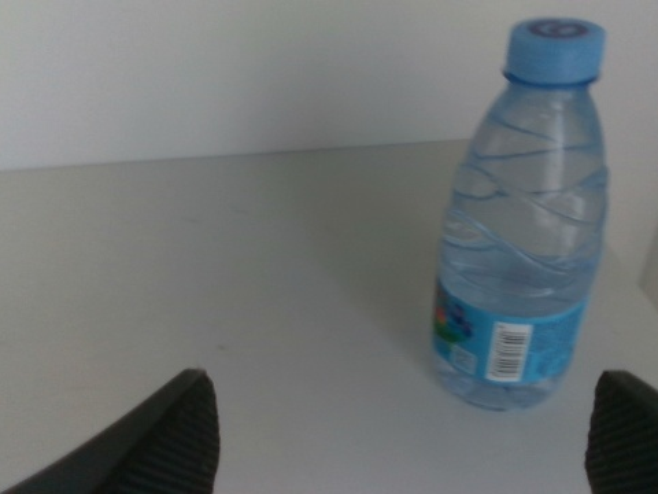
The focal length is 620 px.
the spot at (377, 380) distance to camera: 12.1 in
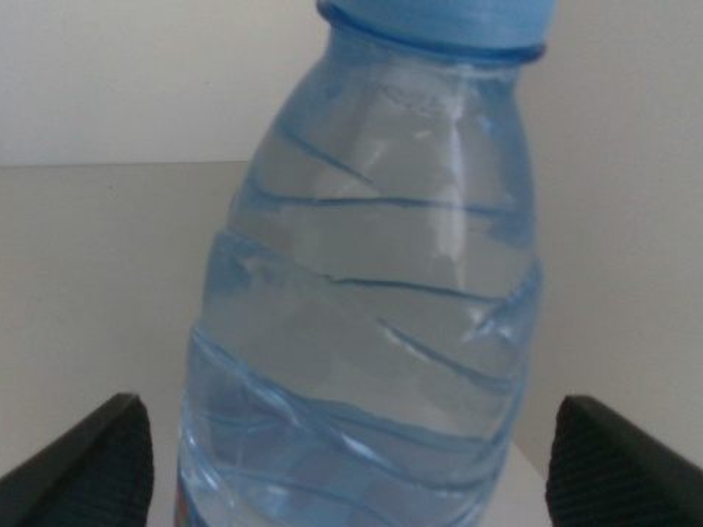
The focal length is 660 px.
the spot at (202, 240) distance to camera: 12.8 in
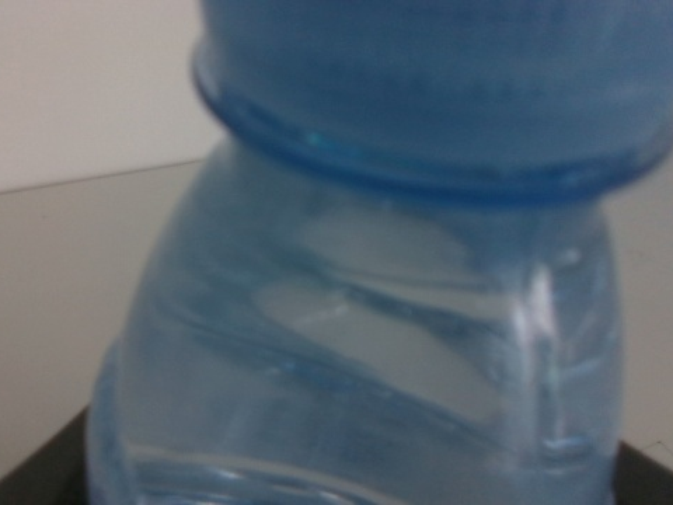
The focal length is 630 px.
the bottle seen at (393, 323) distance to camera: 9.9 in
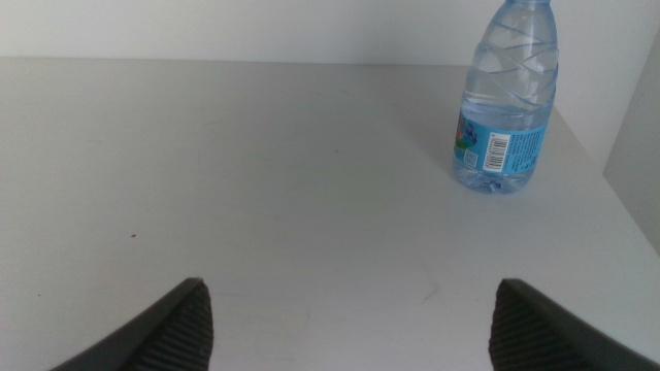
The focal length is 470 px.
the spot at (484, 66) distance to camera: 13.2 in
